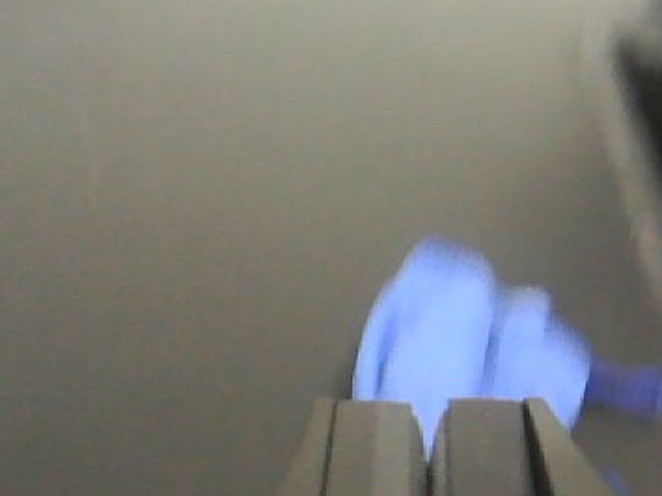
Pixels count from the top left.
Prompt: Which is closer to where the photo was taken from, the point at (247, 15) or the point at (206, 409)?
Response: The point at (206, 409)

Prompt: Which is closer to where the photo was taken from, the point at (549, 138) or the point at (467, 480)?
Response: The point at (467, 480)

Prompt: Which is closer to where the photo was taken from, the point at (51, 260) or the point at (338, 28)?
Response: The point at (51, 260)

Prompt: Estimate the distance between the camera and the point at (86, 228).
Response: Approx. 39.7 cm

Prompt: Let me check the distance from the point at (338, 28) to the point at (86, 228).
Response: Approx. 27.8 cm

